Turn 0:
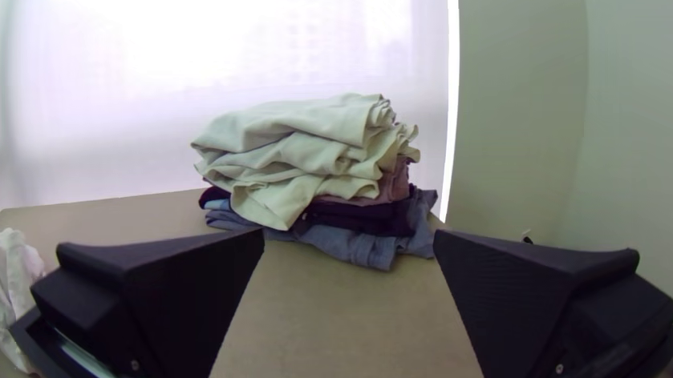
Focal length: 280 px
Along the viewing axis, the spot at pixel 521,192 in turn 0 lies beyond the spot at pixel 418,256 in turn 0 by 46.1 cm.
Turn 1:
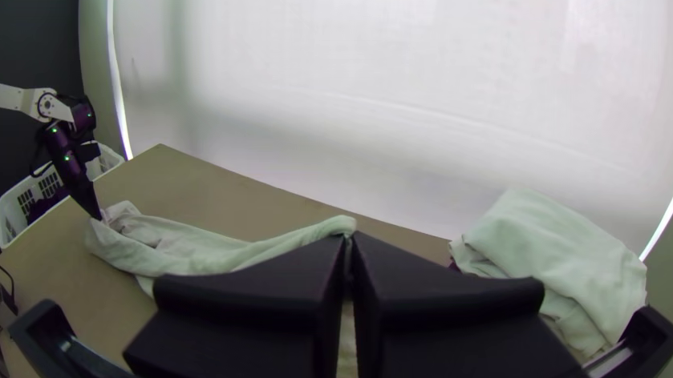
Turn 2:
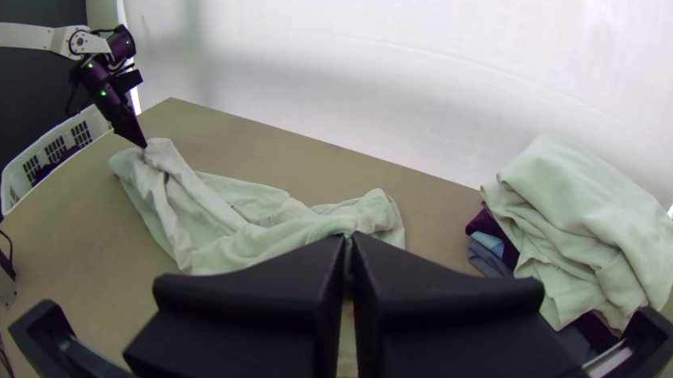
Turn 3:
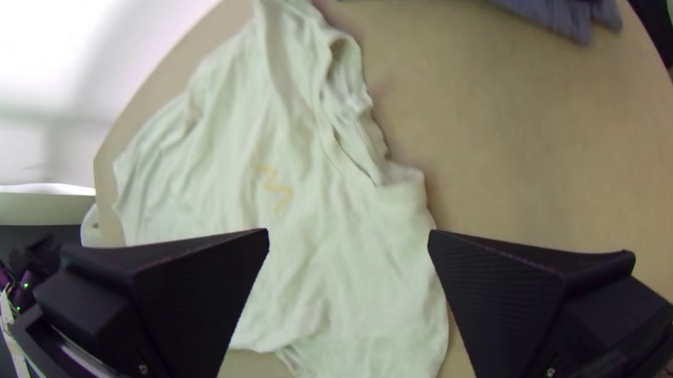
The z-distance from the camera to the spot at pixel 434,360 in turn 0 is 18.0 cm.
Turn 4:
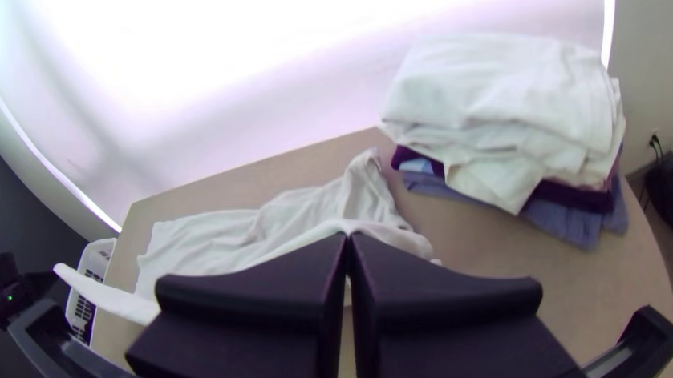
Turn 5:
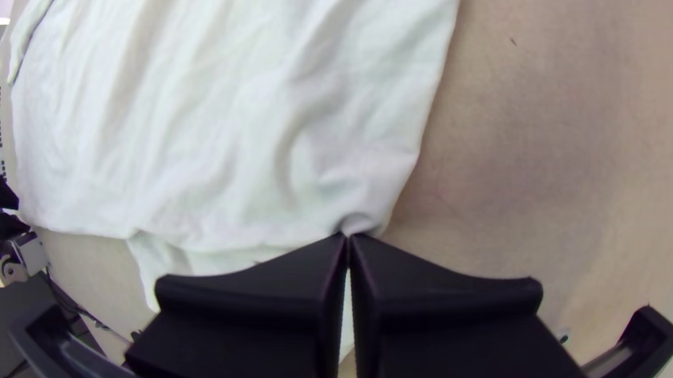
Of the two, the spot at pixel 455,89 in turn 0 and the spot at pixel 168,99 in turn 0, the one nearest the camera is the spot at pixel 168,99 in turn 0.
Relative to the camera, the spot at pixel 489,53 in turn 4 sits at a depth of 25.7 cm.
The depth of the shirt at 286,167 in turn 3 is 29.5 cm.
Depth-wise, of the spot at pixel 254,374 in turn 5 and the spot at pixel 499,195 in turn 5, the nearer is the spot at pixel 254,374 in turn 5.
